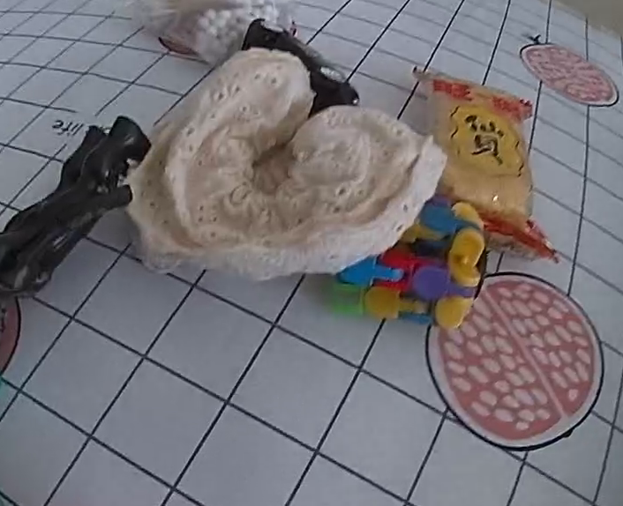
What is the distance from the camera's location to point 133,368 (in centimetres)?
15.2

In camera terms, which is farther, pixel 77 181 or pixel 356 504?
pixel 77 181

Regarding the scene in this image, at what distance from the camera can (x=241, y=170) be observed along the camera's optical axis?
161 millimetres

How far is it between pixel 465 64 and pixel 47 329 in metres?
0.244

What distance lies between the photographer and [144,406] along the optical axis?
145mm

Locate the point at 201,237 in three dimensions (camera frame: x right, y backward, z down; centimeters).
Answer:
(-3.0, -14.8, -0.4)

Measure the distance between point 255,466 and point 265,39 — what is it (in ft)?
0.551

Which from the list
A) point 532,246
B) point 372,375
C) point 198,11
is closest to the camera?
point 372,375

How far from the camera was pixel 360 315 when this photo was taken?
171 mm

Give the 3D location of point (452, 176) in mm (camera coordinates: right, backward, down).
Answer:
(48, -182, -28)

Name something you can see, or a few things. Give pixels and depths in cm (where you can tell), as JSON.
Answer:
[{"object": "cream lace cloth", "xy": [273, 181]}, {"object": "yellow snack packet", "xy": [486, 154], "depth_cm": 18.8}, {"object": "clear bag", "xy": [221, 9]}, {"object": "colourful plastic toy", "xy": [415, 279], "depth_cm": 14.6}]

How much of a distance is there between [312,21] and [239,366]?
0.703ft

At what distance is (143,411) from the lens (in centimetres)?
14.4

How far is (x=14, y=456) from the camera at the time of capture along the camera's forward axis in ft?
0.430

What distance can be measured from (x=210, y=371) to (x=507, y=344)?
0.098 metres

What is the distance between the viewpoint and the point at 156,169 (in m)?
0.156

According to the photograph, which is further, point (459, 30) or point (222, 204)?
point (459, 30)

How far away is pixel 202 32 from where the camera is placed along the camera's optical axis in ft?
0.758
